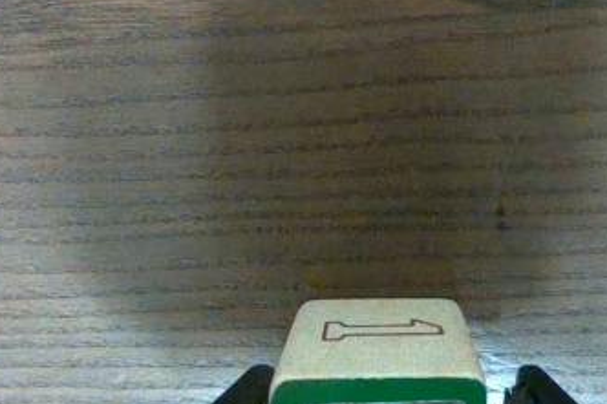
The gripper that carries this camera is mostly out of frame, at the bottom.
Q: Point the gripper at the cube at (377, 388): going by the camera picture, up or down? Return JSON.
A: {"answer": "up"}
